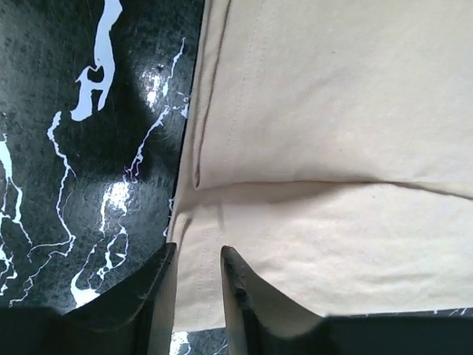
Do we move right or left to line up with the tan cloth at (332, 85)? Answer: Right.
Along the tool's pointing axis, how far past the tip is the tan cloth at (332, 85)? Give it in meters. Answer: Around 0.085 meters.
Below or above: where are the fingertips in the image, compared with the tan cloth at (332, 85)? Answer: Below.
